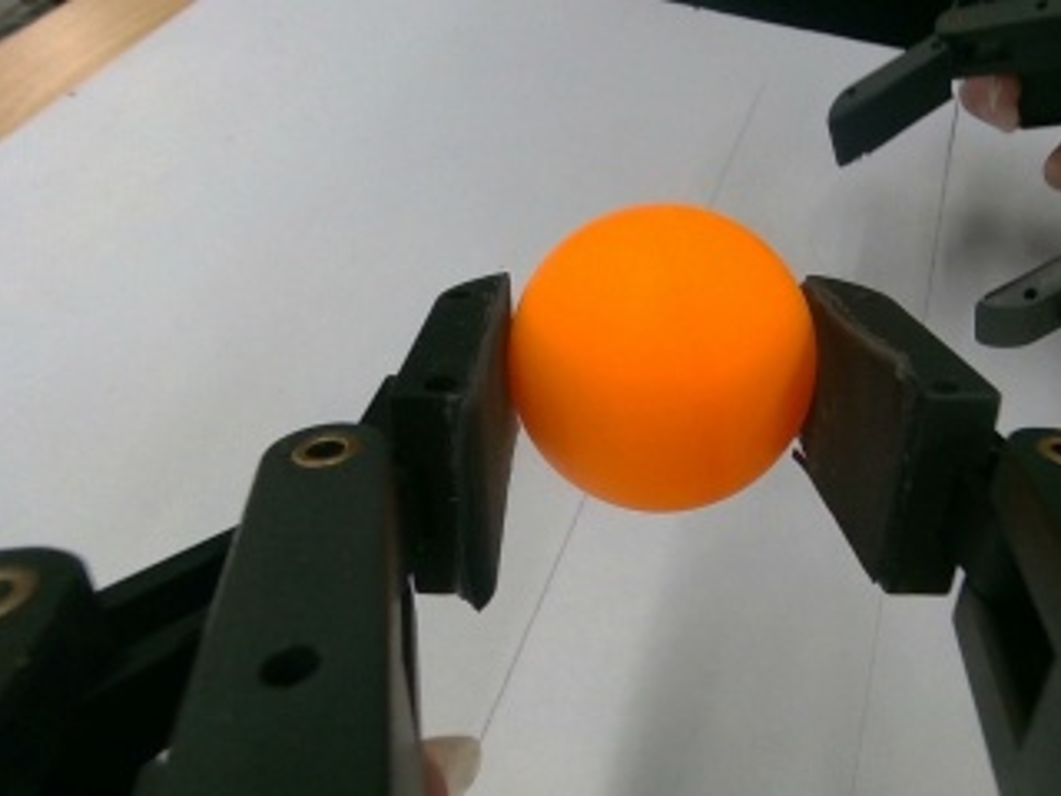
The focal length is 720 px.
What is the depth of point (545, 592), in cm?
20.6
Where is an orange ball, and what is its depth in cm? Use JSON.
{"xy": [661, 346], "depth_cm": 7.5}
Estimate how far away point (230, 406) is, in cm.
23.6
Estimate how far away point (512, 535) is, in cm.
21.5
